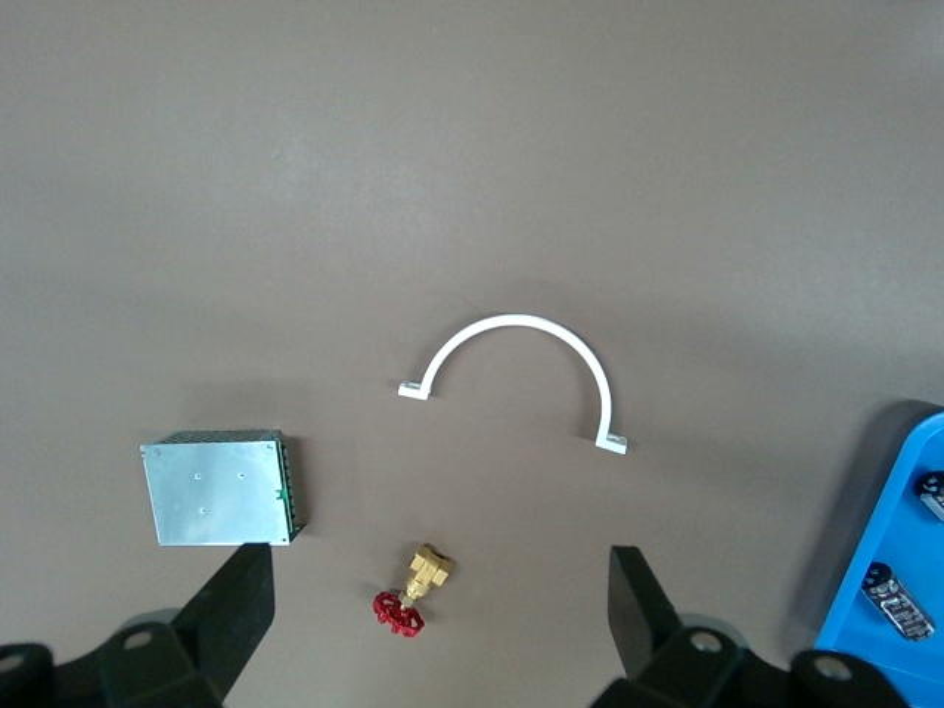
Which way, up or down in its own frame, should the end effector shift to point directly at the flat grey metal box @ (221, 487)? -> down
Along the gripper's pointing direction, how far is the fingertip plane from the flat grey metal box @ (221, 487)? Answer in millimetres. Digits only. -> 338
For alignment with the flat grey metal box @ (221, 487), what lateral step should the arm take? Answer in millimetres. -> left 218
